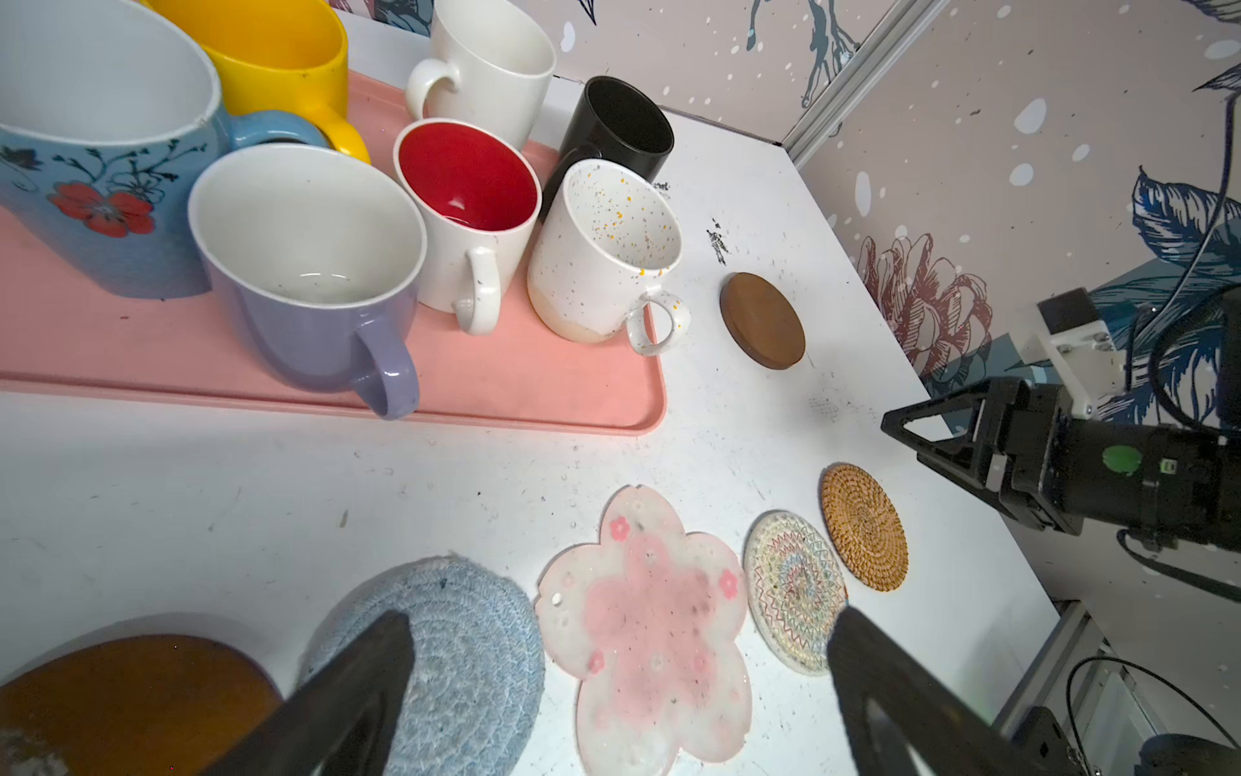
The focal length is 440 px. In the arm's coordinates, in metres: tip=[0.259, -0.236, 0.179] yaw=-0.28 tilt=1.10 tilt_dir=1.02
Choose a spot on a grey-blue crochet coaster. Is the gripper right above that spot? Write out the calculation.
Grey-blue crochet coaster: pixel (476, 680)
Spot straight below the gripper: (461, 660)
Error right in the picture ≈ 0.009 m
Error up in the picture ≈ -0.008 m
Picture right, in the arm's axes = (cos(yaw), sin(yaw)) = (cos(-0.28), sin(-0.28)) = (0.961, -0.276)
Picture up, in the arm's axes = (-sin(yaw), cos(yaw)) = (0.276, 0.961)
Move = error right × picture right + error up × picture up = 0.009 × (0.961, -0.276) + (-0.008) × (0.276, 0.961) = (0.006, -0.010) m
Goal = tip + move = (0.259, -0.236) + (0.006, -0.010) = (0.265, -0.246) m
Distance to move = √(0.006² + (-0.010)²) = 0.012 m
Lined up (within 0.02 m)? 0.012 < 0.02, so yes
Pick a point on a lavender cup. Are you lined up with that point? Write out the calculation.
Lavender cup: pixel (307, 230)
Spot straight below the gripper: (461, 660)
Error right in the picture ≈ -0.121 m
Error up in the picture ≈ 0.183 m
Picture right, in the arm's axes = (cos(yaw), sin(yaw)) = (cos(-0.28), sin(-0.28)) = (0.961, -0.276)
Picture up, in the arm's axes = (-sin(yaw), cos(yaw)) = (0.276, 0.961)
Move = error right × picture right + error up × picture up = -0.121 × (0.961, -0.276) + 0.183 × (0.276, 0.961) = (-0.066, 0.209) m
Goal = tip + move = (0.259, -0.236) + (-0.066, 0.209) = (0.193, -0.027) m
Distance to move = √((-0.066)² + 0.209²) = 0.219 m
Lined up (within 0.02 m)? 0.219 ≥ 0.02, so no
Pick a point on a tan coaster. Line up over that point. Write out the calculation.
Tan coaster: pixel (859, 513)
Spot straight below the gripper: (461, 660)
Error right in the picture ≈ 0.342 m
Error up in the picture ≈ 0.112 m
Picture right, in the arm's axes = (cos(yaw), sin(yaw)) = (cos(-0.28), sin(-0.28)) = (0.961, -0.276)
Picture up, in the arm's axes = (-sin(yaw), cos(yaw)) = (0.276, 0.961)
Move = error right × picture right + error up × picture up = 0.342 × (0.961, -0.276) + 0.112 × (0.276, 0.961) = (0.360, 0.013) m
Goal = tip + move = (0.259, -0.236) + (0.360, 0.013) = (0.619, -0.223) m
Distance to move = √(0.360² + 0.013²) = 0.360 m
Lined up before the move (within 0.02 m)? 0.360 ≥ 0.02, so no
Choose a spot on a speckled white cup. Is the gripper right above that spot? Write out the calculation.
Speckled white cup: pixel (605, 257)
Spot straight below the gripper: (461, 660)
Error right in the picture ≈ 0.030 m
Error up in the picture ≈ 0.186 m
Picture right, in the arm's axes = (cos(yaw), sin(yaw)) = (cos(-0.28), sin(-0.28)) = (0.961, -0.276)
Picture up, in the arm's axes = (-sin(yaw), cos(yaw)) = (0.276, 0.961)
Move = error right × picture right + error up × picture up = 0.030 × (0.961, -0.276) + 0.186 × (0.276, 0.961) = (0.080, 0.170) m
Goal = tip + move = (0.259, -0.236) + (0.080, 0.170) = (0.339, -0.066) m
Distance to move = √(0.080² + 0.170²) = 0.188 m
Lined up (within 0.02 m)? 0.188 ≥ 0.02, so no
